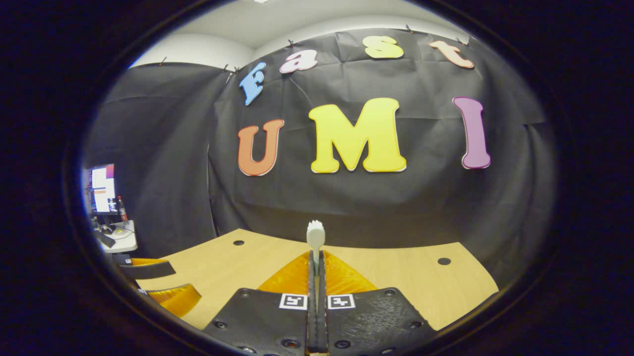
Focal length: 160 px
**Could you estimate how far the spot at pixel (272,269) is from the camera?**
The camera is 0.460 m from the spot at pixel (272,269).

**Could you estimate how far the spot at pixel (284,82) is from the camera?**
The camera is 0.703 m from the spot at pixel (284,82).

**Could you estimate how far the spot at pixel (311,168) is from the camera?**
The camera is 0.647 m from the spot at pixel (311,168).

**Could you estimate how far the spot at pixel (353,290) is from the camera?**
The camera is 0.076 m from the spot at pixel (353,290).

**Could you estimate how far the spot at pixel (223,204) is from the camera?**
The camera is 0.857 m from the spot at pixel (223,204).

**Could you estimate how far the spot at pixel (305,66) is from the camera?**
The camera is 0.642 m from the spot at pixel (305,66).

